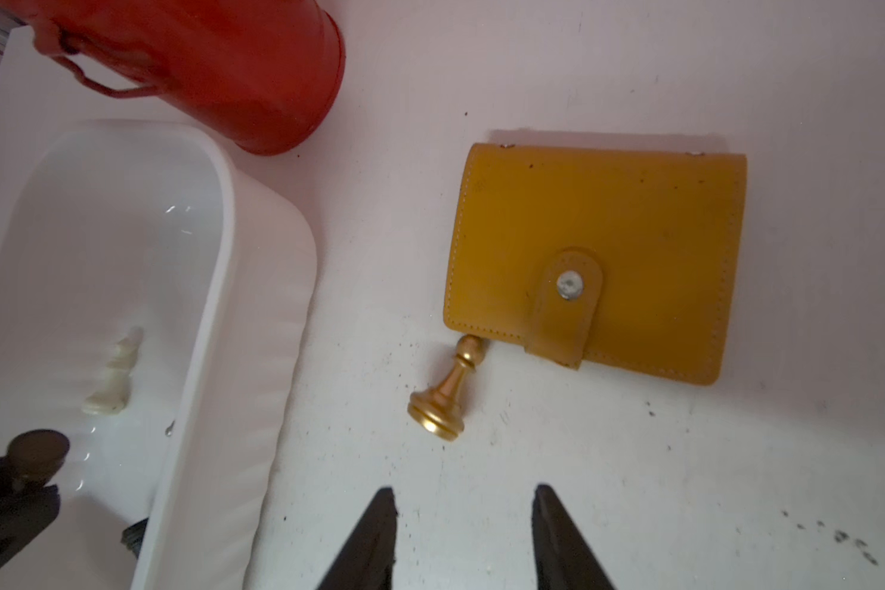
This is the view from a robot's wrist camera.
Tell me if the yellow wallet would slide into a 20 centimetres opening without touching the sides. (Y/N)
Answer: Y
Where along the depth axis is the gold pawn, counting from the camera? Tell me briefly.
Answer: Close to 16.5 centimetres.
